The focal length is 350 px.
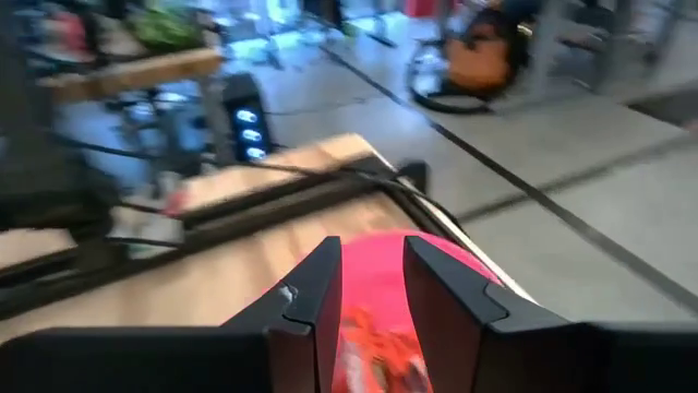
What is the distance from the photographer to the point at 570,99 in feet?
8.520

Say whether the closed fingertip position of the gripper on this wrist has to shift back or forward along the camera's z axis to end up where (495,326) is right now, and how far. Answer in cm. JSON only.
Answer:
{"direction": "back", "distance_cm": 5.1}

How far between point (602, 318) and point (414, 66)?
2471 millimetres

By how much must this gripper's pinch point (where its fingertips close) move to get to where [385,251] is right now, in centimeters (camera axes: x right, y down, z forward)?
(1.9, 2.6, 17.1)

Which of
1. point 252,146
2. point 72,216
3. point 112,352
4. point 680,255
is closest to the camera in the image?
point 112,352

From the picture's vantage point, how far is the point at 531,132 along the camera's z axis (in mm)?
2277

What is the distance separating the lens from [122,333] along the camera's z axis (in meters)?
0.034

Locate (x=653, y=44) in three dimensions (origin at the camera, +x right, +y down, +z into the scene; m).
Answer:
(2.396, -1.176, 2.751)

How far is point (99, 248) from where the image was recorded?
40.2 cm

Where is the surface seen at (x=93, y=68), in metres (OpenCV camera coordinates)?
(-0.874, -0.434, 1.208)

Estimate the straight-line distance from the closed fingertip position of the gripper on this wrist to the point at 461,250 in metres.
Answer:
0.164

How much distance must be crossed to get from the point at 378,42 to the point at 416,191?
164.43 inches

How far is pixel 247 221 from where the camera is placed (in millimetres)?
470

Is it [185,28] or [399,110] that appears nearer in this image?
[185,28]

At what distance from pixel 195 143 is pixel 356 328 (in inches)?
86.45

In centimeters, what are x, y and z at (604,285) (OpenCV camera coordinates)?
(96.4, 34.0, 131.7)

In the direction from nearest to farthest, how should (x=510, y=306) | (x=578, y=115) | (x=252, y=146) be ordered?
(x=510, y=306)
(x=252, y=146)
(x=578, y=115)

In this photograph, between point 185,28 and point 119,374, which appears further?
point 185,28

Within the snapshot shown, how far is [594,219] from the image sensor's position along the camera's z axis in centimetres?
159.4

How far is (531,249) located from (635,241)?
17.06 inches

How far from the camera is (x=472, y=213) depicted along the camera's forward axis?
1.703m

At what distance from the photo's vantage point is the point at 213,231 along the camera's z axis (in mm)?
455

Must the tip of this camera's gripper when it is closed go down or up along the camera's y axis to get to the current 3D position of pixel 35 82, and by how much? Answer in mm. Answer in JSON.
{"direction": "up", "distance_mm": 124}

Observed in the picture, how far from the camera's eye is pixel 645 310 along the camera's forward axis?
122.3cm

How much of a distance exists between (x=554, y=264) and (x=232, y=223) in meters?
1.387

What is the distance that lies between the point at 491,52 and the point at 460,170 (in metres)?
1.167
